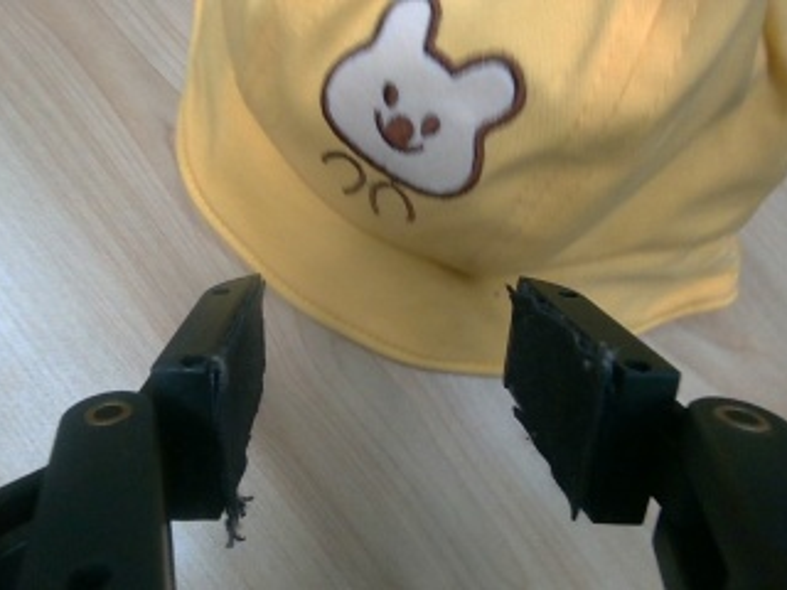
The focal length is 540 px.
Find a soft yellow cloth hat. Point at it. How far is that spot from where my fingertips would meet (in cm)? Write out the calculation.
Where the fingertips would meet: pixel (375, 325), depth ≈ 11.2 cm
Soft yellow cloth hat: pixel (436, 148), depth ≈ 12.2 cm
Forward = object depth - fingertip depth = 12.2 - 11.2 = 1.0 cm
Right of the fingertips ≈ 1.5 cm
Down from the fingertips ≈ -4.0 cm
Total distance = sqrt(forward^2 + right^2 + down^2) = sqrt(1.0^2 + 1.5^2 + (-4.0)^2) = 4.4 cm
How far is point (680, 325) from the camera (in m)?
0.207
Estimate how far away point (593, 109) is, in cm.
10.5
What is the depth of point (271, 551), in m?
0.169
